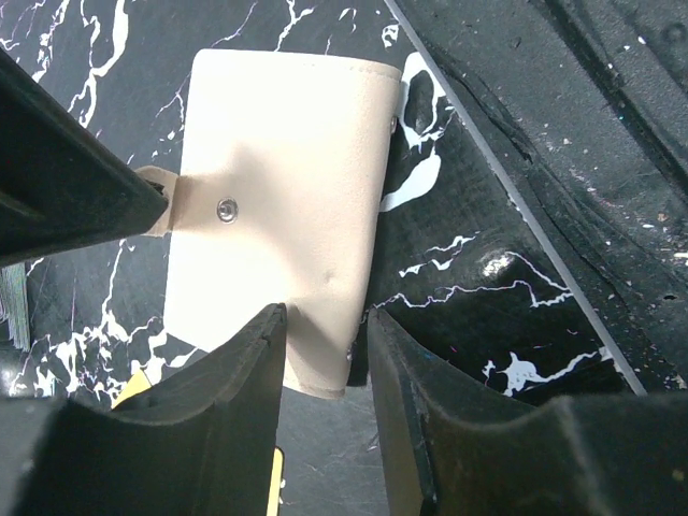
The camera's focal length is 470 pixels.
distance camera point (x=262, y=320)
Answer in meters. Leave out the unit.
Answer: 0.128
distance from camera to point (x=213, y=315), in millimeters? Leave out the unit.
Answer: 165
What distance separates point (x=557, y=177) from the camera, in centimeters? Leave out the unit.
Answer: 13.2
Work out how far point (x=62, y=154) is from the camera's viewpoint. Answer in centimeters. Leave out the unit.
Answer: 10.7
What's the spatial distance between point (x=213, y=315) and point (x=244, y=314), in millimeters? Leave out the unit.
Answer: 14
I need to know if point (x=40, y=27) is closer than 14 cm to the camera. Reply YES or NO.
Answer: NO
